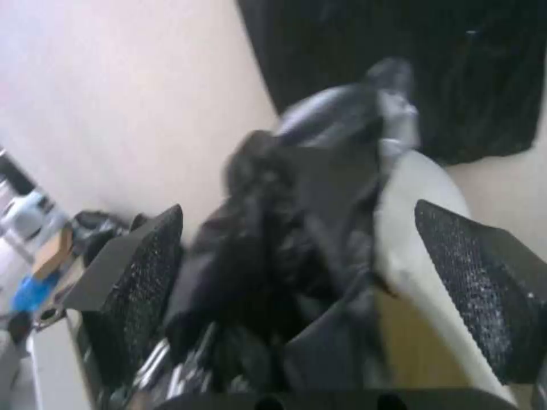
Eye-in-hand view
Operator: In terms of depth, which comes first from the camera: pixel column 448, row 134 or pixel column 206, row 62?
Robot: Pixel column 448, row 134
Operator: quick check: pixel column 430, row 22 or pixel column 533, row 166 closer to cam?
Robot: Pixel column 430, row 22
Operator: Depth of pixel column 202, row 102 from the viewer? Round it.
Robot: 48 cm
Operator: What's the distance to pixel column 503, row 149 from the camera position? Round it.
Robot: 32 cm
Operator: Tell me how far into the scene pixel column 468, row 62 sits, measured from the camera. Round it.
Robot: 28 cm
